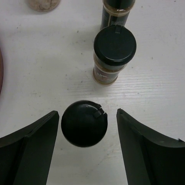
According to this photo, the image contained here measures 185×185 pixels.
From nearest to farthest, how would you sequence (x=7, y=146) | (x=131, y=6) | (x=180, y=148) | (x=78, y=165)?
1. (x=180, y=148)
2. (x=7, y=146)
3. (x=131, y=6)
4. (x=78, y=165)

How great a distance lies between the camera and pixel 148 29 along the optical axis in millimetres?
260

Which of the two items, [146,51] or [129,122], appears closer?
[129,122]

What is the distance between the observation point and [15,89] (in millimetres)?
239

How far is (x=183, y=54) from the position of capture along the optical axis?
0.254 metres

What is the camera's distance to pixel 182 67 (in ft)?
0.821

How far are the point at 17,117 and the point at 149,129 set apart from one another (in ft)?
0.677

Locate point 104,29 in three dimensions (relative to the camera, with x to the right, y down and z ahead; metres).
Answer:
(0.012, -0.061, 0.146)

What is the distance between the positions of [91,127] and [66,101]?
11.7 cm

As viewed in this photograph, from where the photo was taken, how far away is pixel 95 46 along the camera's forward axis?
0.473 ft

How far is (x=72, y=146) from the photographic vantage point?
0.744ft

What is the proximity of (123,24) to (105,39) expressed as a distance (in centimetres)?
9.4

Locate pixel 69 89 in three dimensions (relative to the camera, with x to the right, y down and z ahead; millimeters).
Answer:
(-36, -5, 241)

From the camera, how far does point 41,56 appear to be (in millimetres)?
249

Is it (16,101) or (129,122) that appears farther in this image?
(16,101)

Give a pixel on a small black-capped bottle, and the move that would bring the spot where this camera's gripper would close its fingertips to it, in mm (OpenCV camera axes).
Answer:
(84,125), offset (-2, 7, -19)

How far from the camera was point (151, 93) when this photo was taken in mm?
242

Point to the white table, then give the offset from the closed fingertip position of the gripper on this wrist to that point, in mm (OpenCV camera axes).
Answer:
(161, 96), offset (115, -14, 93)

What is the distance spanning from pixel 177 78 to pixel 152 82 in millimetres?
44
